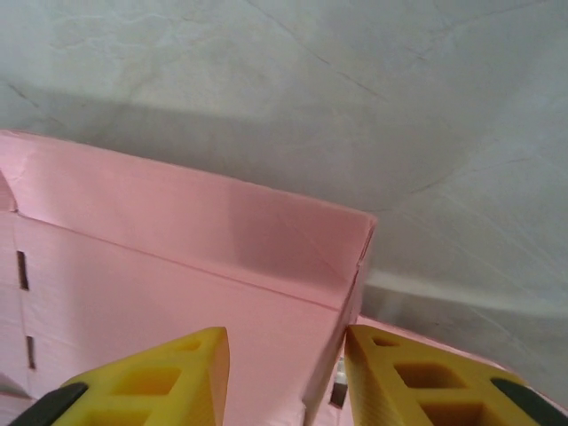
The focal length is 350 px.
Q1. For this image, determine the depth of pixel <353, 96>. Use cm.
A1. 10.7

Q2. What distance is the box at pixel <178, 267> from the camera at? Use cm.
A2. 13.5

Q3. Which object, pixel <74, 314> or pixel <378, 39>, has more distance to the camera?
A3. pixel <74, 314>

